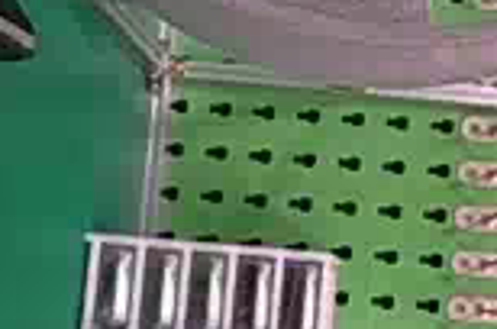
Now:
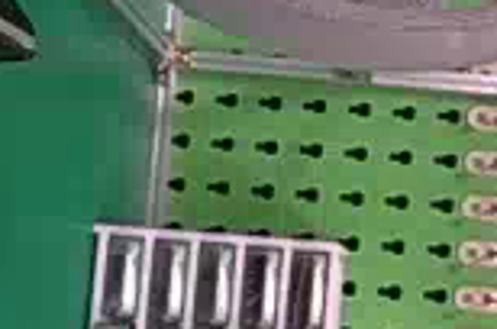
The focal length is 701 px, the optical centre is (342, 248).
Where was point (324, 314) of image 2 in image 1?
[316, 324]
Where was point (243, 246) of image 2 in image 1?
[235, 256]
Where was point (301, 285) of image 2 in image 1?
[294, 295]
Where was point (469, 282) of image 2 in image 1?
[462, 292]
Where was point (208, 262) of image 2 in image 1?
[200, 272]
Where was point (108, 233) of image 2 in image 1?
[100, 243]
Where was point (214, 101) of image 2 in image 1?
[208, 110]
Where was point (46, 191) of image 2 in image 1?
[38, 200]
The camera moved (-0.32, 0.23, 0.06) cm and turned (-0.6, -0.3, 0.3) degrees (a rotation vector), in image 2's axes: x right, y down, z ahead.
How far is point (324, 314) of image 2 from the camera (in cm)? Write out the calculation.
Match in image 1: (316, 324)
Lens distortion: small
Without the rotation = (316, 324) rotated by (0.6, 0.3, -0.3) degrees = (320, 317)
Parallax in x = 320 - 324 = -4 px, too small to triangulate
Estimated depth ≈ 62.1 cm
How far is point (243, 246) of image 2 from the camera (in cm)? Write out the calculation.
Match in image 1: (235, 256)
Lens distortion: small
Without the rotation = (235, 256) rotated by (0.6, 0.3, -0.3) degrees = (239, 249)
Parallax in x = 239 - 243 = -4 px, too small to triangulate
Estimated depth ≈ 62.8 cm
